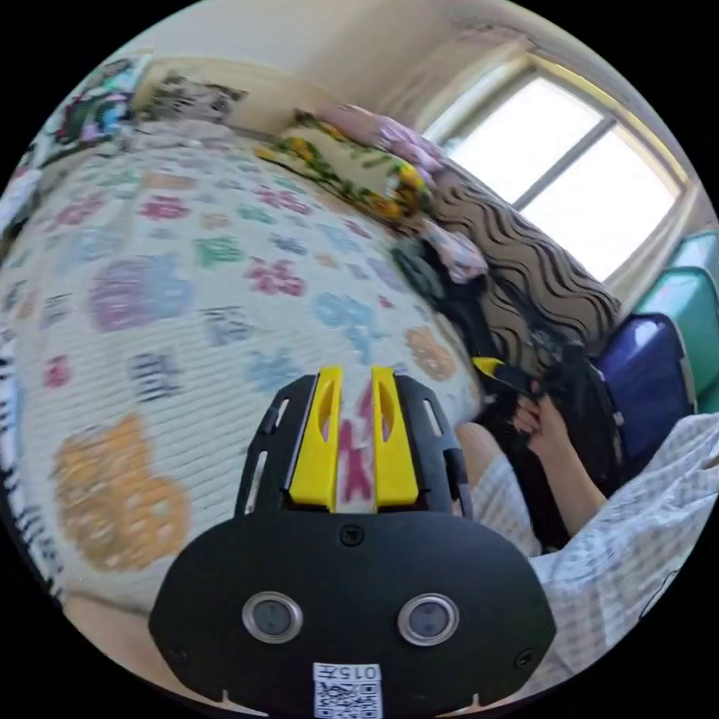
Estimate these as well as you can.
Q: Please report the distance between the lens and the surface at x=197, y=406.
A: 20.8 cm
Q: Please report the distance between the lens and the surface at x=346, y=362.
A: 36.5 cm
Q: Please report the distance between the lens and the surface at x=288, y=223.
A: 50.6 cm
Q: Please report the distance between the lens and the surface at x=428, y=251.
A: 75.4 cm
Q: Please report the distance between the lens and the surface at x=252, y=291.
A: 33.3 cm
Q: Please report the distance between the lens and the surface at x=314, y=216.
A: 62.2 cm
